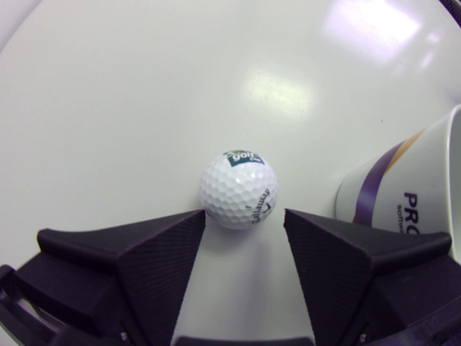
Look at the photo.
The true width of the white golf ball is 44 mm.
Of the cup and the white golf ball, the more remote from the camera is the white golf ball.
